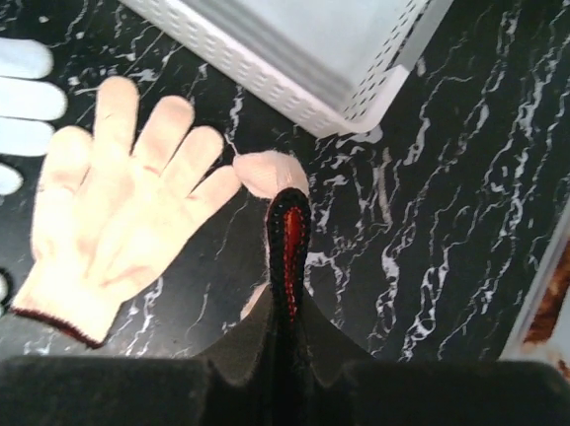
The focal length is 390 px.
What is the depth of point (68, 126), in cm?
30.7
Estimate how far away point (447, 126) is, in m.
0.396
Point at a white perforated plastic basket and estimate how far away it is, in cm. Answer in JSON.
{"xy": [343, 96], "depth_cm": 35.9}
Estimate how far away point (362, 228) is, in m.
0.381
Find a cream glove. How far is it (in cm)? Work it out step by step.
Position in the image: (119, 211)
Edges: (15, 309), (193, 110)
Size in pixels = √((193 - 15)² + (309 - 110)²) = 267 px
True size ≈ 21.2 cm
Depth = focal length × true size / size in pixels = 390 × 21.2 / 267 = 31.0 cm
